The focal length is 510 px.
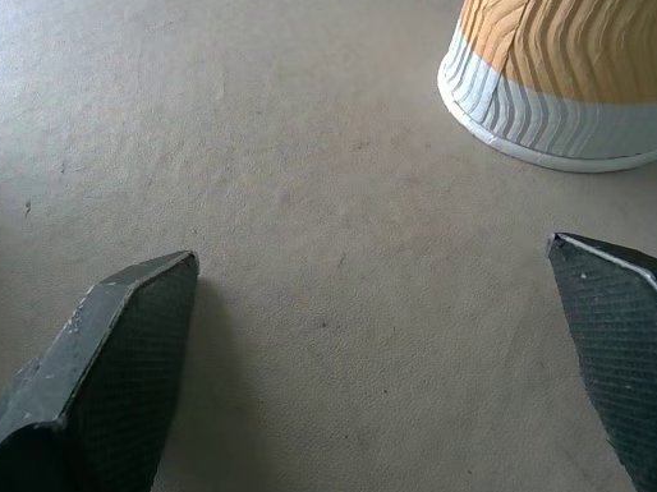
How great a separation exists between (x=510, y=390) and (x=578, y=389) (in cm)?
1.2

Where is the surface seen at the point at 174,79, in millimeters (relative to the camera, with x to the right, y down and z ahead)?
(-45, -49, 147)

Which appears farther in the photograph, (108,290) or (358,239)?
(358,239)

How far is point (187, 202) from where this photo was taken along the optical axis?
4.68 inches

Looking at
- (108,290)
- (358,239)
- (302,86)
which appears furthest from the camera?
(302,86)

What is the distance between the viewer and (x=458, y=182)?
0.124m

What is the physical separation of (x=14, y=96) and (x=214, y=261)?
0.286 feet

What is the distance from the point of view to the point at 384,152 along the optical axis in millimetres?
130

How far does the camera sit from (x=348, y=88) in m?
0.145

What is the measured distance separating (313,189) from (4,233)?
71 millimetres

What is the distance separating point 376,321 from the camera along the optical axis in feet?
0.330

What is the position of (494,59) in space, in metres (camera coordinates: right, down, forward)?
(0.040, -0.045, 0.120)

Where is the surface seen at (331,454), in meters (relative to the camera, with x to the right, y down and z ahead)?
(0.001, 0.035, 0.086)

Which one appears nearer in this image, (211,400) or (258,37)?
(211,400)

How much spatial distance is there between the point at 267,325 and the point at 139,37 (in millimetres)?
113

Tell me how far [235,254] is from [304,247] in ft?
0.049

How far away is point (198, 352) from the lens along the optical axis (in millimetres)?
97

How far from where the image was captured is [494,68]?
0.121 m

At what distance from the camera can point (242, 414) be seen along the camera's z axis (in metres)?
0.090

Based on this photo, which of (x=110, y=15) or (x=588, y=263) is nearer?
(x=588, y=263)

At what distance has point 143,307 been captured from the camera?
7.6 cm

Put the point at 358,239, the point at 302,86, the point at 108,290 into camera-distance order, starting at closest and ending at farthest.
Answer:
the point at 108,290
the point at 358,239
the point at 302,86

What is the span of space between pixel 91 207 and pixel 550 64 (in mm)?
110
